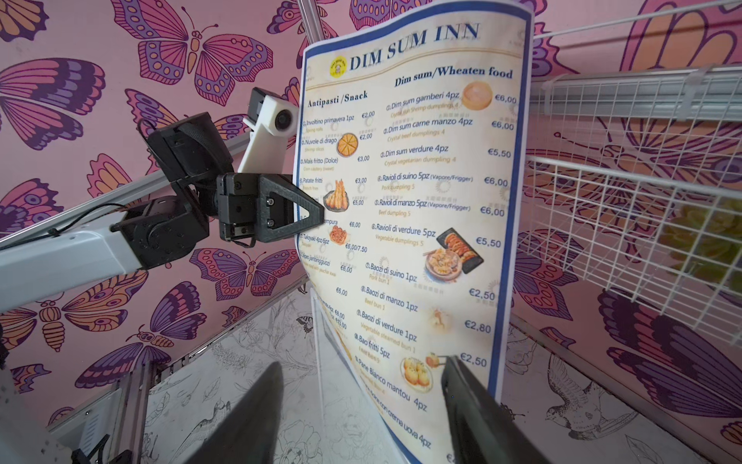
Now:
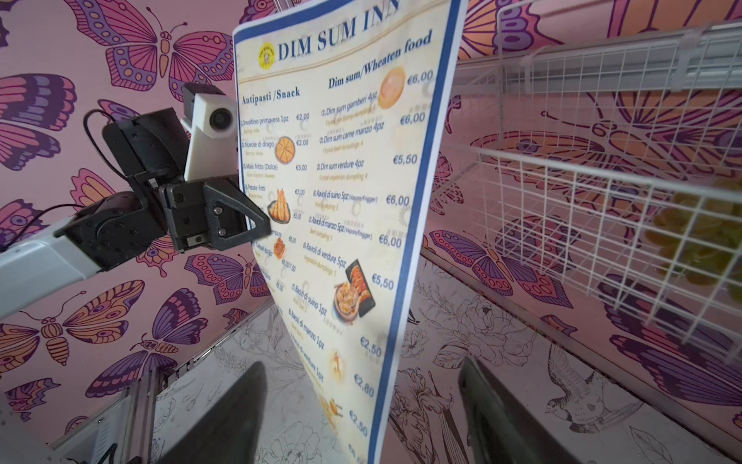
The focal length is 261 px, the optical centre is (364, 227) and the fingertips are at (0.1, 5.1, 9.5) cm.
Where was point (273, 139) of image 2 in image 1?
[336, 135]
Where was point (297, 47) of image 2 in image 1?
[369, 59]
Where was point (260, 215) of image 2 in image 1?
[315, 204]
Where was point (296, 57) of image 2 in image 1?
[367, 67]
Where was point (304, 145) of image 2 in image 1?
[368, 138]
